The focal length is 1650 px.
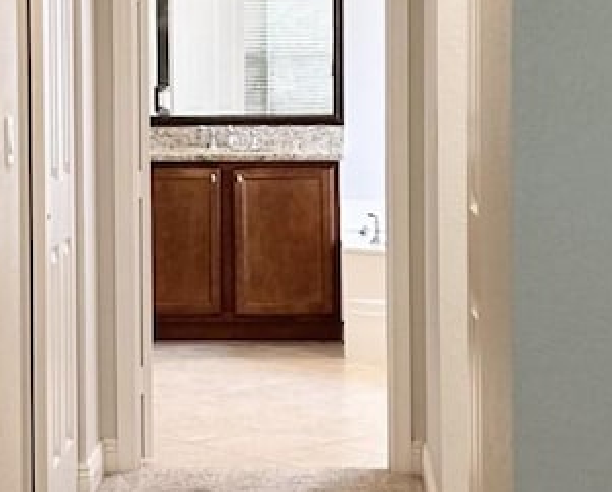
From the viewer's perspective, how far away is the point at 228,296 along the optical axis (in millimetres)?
7595

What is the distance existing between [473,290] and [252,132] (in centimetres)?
465

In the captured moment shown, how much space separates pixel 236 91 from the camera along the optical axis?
784cm

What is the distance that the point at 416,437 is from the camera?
16.9 ft

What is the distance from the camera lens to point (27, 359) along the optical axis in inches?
163

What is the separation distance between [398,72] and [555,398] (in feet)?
9.32

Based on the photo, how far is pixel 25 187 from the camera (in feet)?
13.6

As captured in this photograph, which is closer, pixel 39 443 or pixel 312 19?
pixel 39 443

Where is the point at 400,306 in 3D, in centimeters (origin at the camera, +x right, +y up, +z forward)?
(29, -18, 509)

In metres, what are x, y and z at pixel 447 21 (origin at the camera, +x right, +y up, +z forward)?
(0.36, 0.56, 4.15)

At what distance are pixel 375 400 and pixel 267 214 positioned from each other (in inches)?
55.6

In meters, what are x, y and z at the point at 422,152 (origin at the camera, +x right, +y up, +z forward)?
(0.35, 0.28, 4.92)

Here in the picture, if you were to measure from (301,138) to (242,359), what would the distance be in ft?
3.86

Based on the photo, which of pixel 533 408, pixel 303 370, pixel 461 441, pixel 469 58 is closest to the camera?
pixel 533 408

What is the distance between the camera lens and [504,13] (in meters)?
2.31

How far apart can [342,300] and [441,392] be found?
10.4 feet

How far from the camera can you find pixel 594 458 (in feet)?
7.32

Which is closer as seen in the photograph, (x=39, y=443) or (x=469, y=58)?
(x=469, y=58)

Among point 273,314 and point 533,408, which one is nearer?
point 533,408

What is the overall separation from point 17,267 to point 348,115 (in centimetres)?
440

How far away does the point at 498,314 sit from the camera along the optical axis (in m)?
2.43

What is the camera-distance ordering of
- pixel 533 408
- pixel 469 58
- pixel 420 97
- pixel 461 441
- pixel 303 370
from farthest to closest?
pixel 303 370 → pixel 420 97 → pixel 461 441 → pixel 469 58 → pixel 533 408

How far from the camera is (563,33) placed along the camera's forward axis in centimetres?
218
